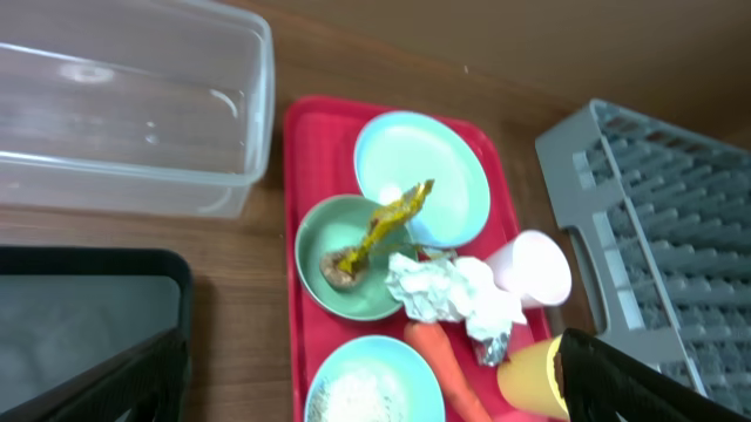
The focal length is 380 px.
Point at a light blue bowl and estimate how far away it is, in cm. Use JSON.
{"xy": [411, 151], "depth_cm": 49.0}
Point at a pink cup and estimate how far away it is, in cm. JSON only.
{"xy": [528, 263], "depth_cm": 37.8}
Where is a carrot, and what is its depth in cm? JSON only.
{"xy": [426, 338], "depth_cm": 35.0}
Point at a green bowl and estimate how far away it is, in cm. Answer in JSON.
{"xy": [335, 223], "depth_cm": 38.6}
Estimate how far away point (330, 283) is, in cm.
35.3
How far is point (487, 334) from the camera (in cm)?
32.9
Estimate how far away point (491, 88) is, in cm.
63.3
